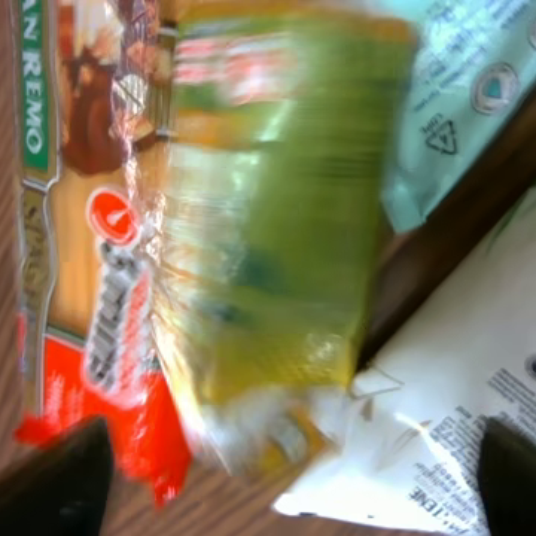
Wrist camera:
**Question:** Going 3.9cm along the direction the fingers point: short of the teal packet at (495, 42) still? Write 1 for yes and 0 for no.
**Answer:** 1

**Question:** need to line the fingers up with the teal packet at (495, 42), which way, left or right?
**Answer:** right

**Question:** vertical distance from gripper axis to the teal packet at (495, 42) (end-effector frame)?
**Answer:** 7.2cm up

